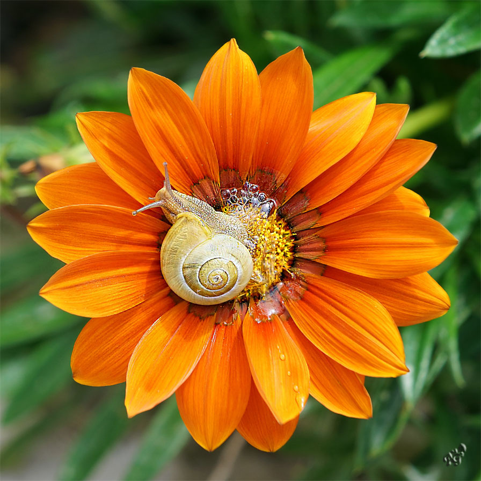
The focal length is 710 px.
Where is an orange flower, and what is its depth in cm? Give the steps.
Position in the image: (231, 211)
Edges: (35, 240), (453, 246)
Size in the image = sqrt((453 - 35)**2 + (246 - 240)**2) = 418 px
Physical size ~ 7.4 cm
Distance from the camera = focal length * physical size / size in the image = 710 * 7.4 / 418 = 12.6 cm
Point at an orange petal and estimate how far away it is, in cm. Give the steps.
Position in the image: (379, 244)
Edges: (297, 247), (456, 242)
Size in the image = sqrt((456 - 297)**2 + (247 - 242)**2) = 159 px
Physical size ~ 2.8 cm
Distance from the camera = focal length * physical size / size in the image = 710 * 2.8 / 159 = 12.5 cm
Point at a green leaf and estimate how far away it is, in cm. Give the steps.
Position in the image: (454, 323)
Edges: (453, 267), (458, 386)
Size in the image = sqrt((458 - 453)**2 + (386 - 267)**2) = 119 px
Physical size ~ 2.6 cm
Distance from the camera = focal length * physical size / size in the image = 710 * 2.6 / 119 = 15.5 cm
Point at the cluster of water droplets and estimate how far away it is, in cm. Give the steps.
Position in the image: (248, 199)
Edges: (220, 191), (276, 206)
Size in the image = sqrt((276 - 220)**2 + (206 - 191)**2) = 58 px
Physical size ~ 1.1 cm
Distance from the camera = focal length * physical size / size in the image = 710 * 1.1 / 58 = 13.5 cm
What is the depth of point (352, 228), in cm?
12.8
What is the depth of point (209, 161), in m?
0.13
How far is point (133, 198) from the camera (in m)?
0.13
